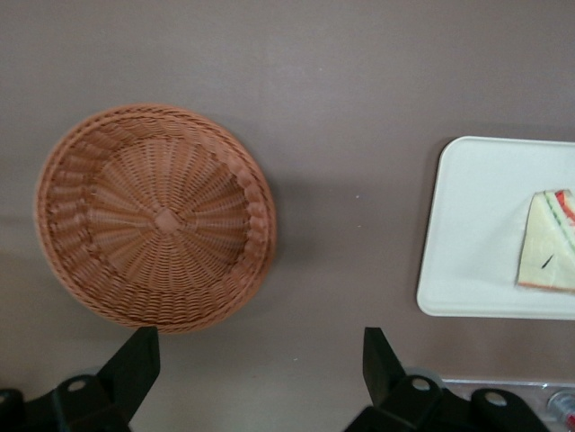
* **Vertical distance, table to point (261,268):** 2in.
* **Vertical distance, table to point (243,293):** 2in.
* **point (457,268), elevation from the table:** 0in.
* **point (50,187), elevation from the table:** 2in.
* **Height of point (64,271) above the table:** 2in.
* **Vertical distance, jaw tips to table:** 13in.
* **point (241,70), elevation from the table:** 0in.
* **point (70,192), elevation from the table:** 1in.
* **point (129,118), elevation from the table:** 2in.
